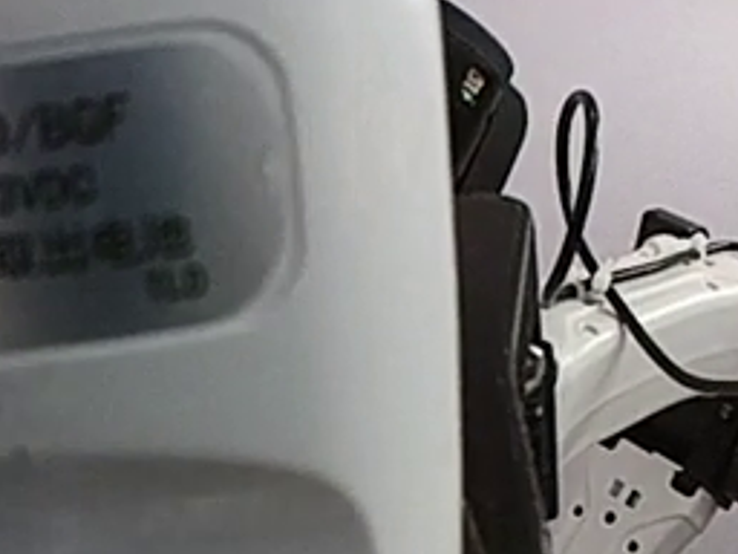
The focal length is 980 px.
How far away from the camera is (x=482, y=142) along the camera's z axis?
224 millimetres

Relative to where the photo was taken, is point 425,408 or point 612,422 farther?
point 612,422

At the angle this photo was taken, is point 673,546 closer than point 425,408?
No

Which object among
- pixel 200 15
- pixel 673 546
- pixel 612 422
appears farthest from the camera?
pixel 673 546

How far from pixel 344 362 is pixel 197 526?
0.01 meters

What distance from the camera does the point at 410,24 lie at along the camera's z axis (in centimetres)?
4.8

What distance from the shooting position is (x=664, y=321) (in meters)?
0.35

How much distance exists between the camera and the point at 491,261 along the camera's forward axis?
106 mm

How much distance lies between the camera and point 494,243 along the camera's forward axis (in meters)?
0.11

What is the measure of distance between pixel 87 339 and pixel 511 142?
20.7cm

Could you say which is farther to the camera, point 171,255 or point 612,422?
point 612,422

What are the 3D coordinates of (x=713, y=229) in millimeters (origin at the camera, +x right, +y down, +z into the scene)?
(248, -40, 676)

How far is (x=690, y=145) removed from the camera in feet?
2.21

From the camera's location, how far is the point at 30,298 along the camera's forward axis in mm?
44

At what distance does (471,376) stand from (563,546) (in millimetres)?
394

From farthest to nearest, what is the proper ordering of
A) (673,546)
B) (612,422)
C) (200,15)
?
(673,546) > (612,422) > (200,15)

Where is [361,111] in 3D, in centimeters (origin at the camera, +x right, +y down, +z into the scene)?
(0.0, -0.8, 4.6)

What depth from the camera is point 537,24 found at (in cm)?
67.4

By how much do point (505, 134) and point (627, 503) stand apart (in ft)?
0.88

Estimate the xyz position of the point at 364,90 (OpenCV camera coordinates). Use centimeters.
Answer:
(0.0, -0.9, 4.6)

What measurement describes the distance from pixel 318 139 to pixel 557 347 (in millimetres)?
272

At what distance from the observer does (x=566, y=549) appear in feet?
1.47
